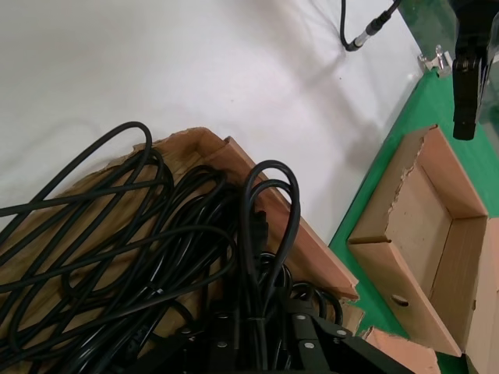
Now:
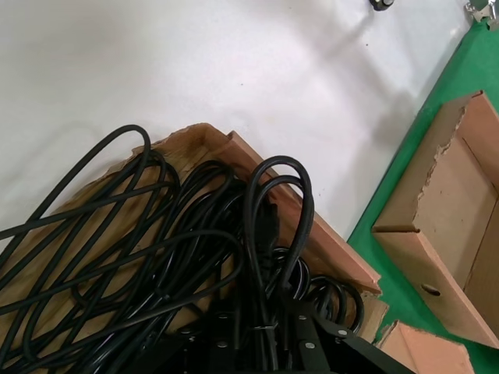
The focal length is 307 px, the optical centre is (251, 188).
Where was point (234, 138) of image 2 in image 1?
[230, 142]
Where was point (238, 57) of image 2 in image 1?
[229, 76]
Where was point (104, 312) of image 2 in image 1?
[93, 307]
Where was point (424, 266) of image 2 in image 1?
[394, 275]
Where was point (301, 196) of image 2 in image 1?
[289, 201]
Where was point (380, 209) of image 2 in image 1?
[353, 224]
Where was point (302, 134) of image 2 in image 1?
[285, 150]
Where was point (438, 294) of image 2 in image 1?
[406, 304]
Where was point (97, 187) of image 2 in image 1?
[98, 178]
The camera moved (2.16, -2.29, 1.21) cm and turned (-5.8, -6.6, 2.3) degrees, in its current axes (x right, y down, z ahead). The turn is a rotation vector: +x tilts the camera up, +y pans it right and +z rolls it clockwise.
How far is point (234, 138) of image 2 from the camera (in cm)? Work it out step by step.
In image 1: (230, 142)
Lens distortion: small
Without the rotation = (230, 142) rotated by (5.8, 6.6, -2.3) degrees = (263, 110)
Parallax in x = 263 - 234 = 29 px
Pixels from centre = 263 - 251 = 12 px
Depth = (focal length × move right - pixels from centre × move ahead) / parallax = (307 × 2.16 - 12 × 1.21) / 29 = (663.12 - 14.52) / 29 = 648.6 / 29 = 22.4 cm
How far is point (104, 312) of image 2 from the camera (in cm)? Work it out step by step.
In image 1: (93, 307)
Lens distortion: small
Without the rotation = (93, 307) rotated by (5.8, 6.6, -2.3) degrees = (144, 273)
Parallax in x = 144 - 104 = 40 px
Pixels from centre = 144 - 251 = -107 px
Depth = (focal length × move right - pixels from centre × move ahead) / parallax = (307 × 2.16 - (-107) × 1.21) / 40 = (663.12 - (-129.47)) / 40 = 792.59 / 40 = 19.8 cm
